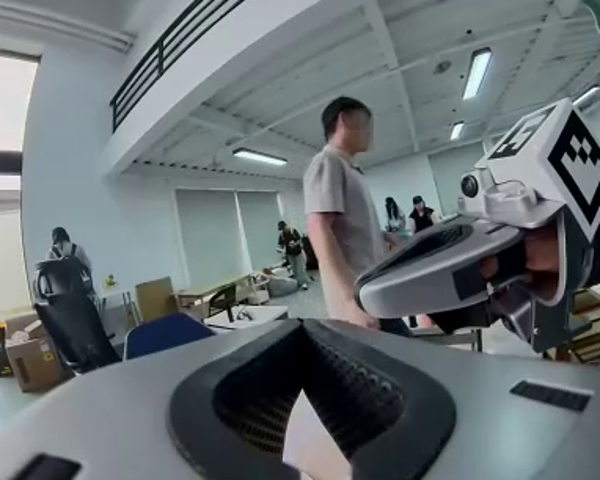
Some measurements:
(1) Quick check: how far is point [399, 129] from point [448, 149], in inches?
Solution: 49.3
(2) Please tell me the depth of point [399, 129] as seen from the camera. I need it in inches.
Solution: 143.8
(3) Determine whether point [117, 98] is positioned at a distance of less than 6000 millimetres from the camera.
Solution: yes
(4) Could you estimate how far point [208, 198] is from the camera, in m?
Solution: 4.283
